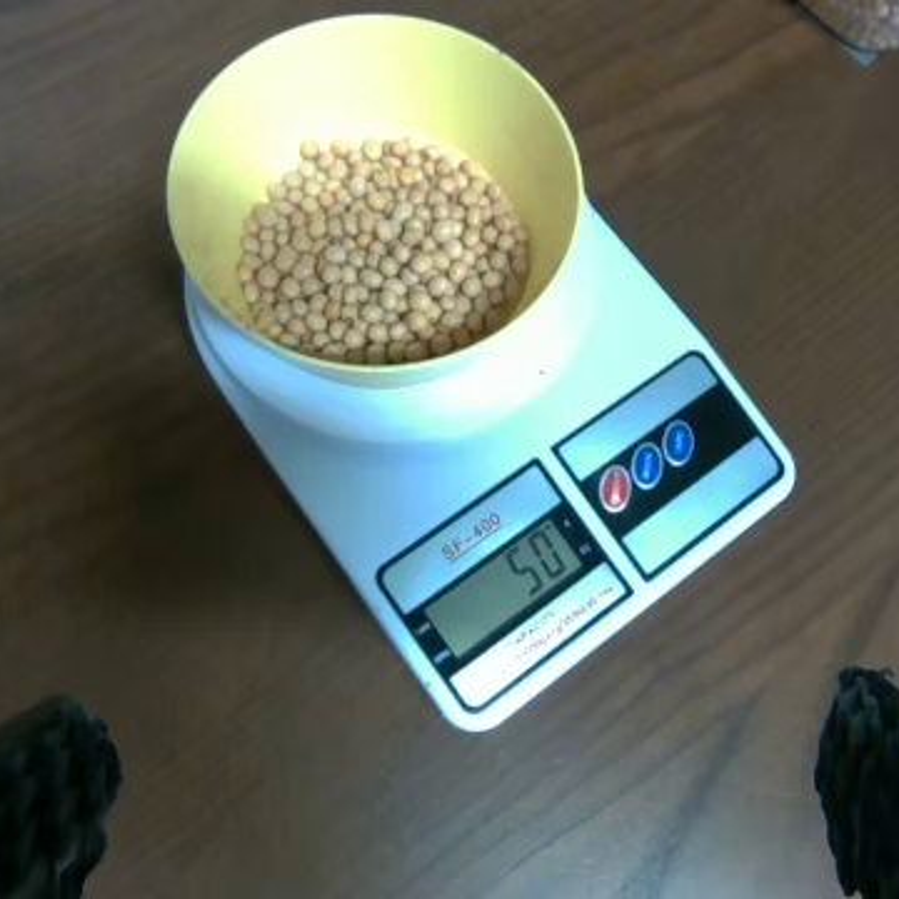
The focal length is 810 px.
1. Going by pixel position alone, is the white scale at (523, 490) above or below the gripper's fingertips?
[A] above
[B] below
A
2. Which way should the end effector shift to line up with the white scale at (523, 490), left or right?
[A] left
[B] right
B
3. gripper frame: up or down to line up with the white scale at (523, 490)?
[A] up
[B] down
B
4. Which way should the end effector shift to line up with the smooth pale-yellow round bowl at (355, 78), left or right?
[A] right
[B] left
B
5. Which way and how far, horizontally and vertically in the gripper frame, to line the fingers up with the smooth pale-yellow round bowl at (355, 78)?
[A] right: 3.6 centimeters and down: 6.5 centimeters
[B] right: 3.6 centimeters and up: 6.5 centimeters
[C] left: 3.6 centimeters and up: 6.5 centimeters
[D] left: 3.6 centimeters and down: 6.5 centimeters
C
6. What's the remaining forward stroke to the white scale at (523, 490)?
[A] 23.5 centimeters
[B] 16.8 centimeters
B
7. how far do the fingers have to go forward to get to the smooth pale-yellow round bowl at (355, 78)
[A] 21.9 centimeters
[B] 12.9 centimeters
A
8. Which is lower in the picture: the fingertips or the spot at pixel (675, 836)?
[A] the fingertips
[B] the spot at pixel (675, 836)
B
